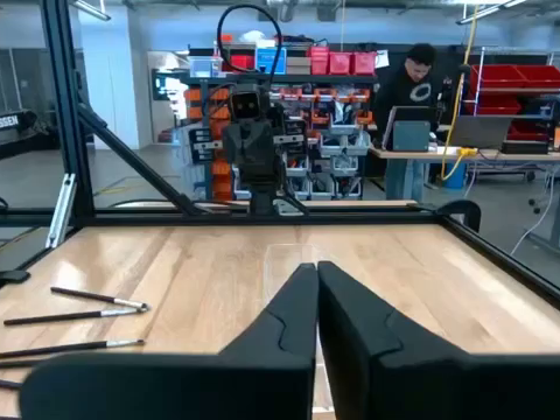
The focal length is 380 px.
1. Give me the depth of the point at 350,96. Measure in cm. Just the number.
216.6
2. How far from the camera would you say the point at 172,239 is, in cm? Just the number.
67.8
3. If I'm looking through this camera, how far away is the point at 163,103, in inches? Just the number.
195.8
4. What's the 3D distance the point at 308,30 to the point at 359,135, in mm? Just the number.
2950
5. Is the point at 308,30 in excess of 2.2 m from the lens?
yes
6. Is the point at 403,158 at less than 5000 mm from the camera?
yes
